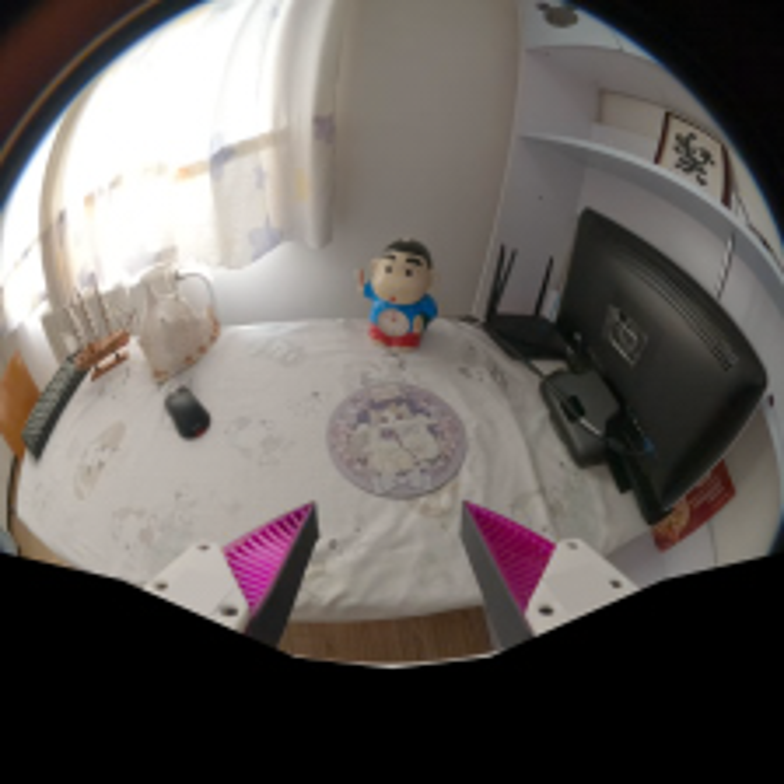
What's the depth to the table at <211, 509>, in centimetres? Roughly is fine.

Roughly 36 cm from the viewpoint.

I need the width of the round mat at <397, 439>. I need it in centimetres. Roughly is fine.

Looks like 22 cm.

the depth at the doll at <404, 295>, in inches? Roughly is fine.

Around 21 in.

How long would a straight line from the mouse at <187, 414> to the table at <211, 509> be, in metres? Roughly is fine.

My estimate is 0.18 m.

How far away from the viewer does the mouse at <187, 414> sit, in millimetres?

The depth is 439 mm.

